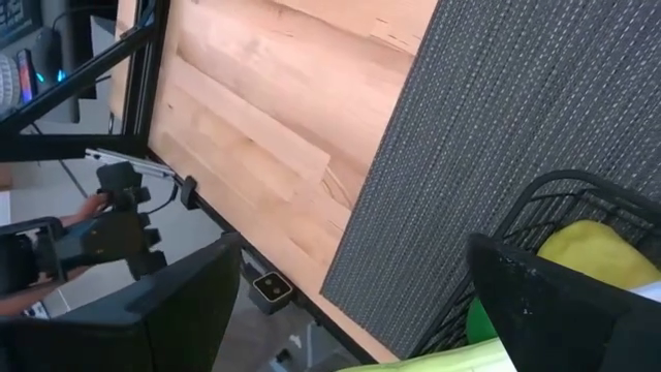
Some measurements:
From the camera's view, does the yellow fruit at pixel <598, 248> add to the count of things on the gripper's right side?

yes

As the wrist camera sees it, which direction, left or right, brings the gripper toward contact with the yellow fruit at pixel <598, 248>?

right

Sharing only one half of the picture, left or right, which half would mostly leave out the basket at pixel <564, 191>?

left

